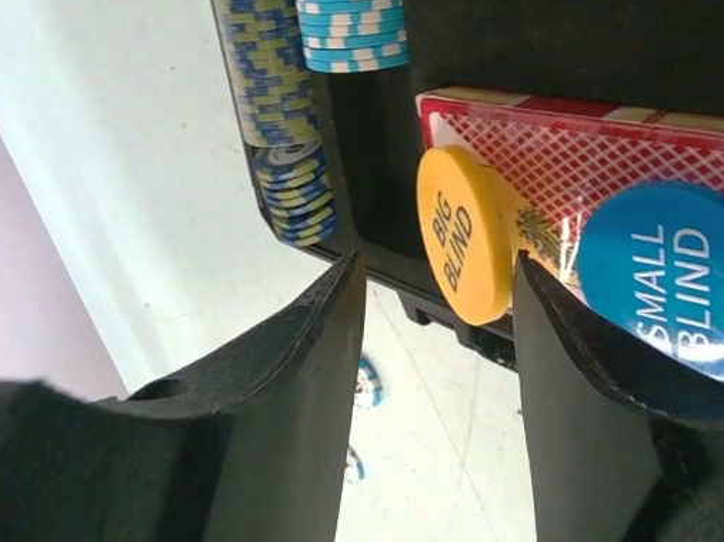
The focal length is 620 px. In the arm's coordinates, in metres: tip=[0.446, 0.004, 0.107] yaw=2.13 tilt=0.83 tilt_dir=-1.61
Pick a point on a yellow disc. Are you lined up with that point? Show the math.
Yellow disc: pixel (470, 200)
Spot straight below the gripper: (485, 240)
Offset right in the picture ~ -0.006 m
Offset up in the picture ~ 0.009 m
Picture right, in the arm's axes = (cos(yaw), sin(yaw)) = (cos(2.13), sin(2.13)) = (-0.531, 0.848)
Picture up, in the arm's axes = (-sin(yaw), cos(yaw)) = (-0.848, -0.531)
Move = offset right * picture right + offset up * picture up = -0.006 * (-0.531, 0.848) + 0.009 * (-0.848, -0.531) = (-0.004, -0.010) m
Goal = tip + move = (0.446, 0.004) + (-0.004, -0.010) = (0.442, -0.006) m
Distance to move = sqrt((-0.004)**2 + (-0.010)**2) = 0.011 m
Lined up (within 0.02 m)? 0.011 < 0.02, so yes
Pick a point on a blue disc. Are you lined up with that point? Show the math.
Blue disc: pixel (684, 267)
Spot straight below the gripper: (485, 240)
Offset right in the picture ~ 0.049 m
Offset up in the picture ~ 0.008 m, after correcting for the viewing angle (in raw pixels, the point is below the landing spot)
Picture right, in the arm's axes = (cos(yaw), sin(yaw)) = (cos(2.13), sin(2.13)) = (-0.531, 0.848)
Picture up, in the arm's axes = (-sin(yaw), cos(yaw)) = (-0.848, -0.531)
Move = offset right * picture right + offset up * picture up = 0.049 * (-0.531, 0.848) + 0.008 * (-0.848, -0.531) = (-0.033, 0.037) m
Goal = tip + move = (0.446, 0.004) + (-0.033, 0.037) = (0.413, 0.041) m
Distance to move = sqrt((-0.033)**2 + 0.037**2) = 0.050 m
Lined up (within 0.02 m)? 0.050 >= 0.02, so no
